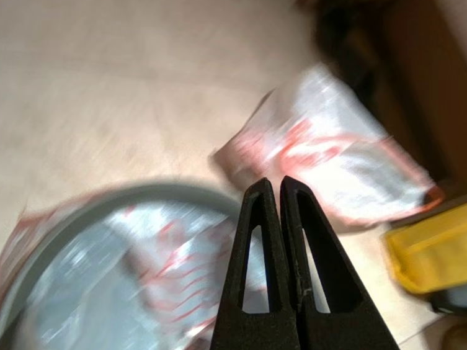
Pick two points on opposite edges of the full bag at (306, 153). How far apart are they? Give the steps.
Real span ≈ 36.3 cm
Edge pixels: (260, 103), (373, 226)
Span in the image = √((373 − 260)² + (226 − 103)²) = 167 px
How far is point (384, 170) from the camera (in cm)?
79.1
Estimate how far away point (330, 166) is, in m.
0.725
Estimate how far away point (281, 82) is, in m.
1.004
